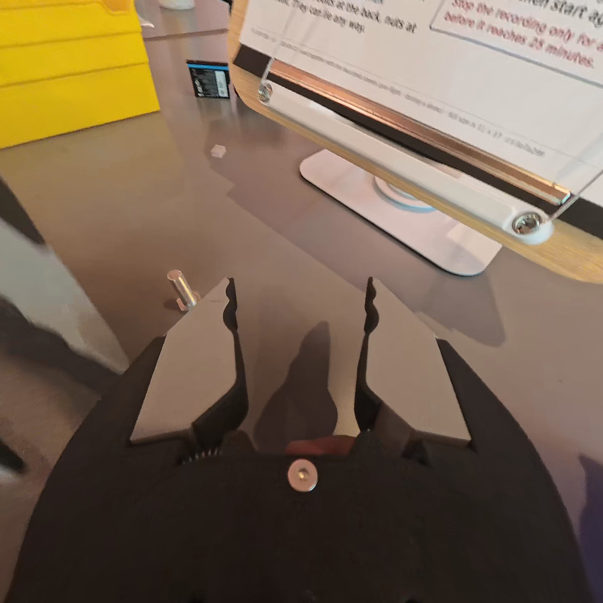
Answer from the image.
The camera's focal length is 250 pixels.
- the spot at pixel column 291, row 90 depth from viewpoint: 18.7 cm
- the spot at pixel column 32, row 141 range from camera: 28.9 cm
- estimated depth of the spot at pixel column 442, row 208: 16.5 cm
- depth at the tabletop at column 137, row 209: 24.4 cm
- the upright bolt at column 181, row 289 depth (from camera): 16.9 cm
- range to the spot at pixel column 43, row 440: 14.2 cm
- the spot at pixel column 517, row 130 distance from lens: 13.5 cm
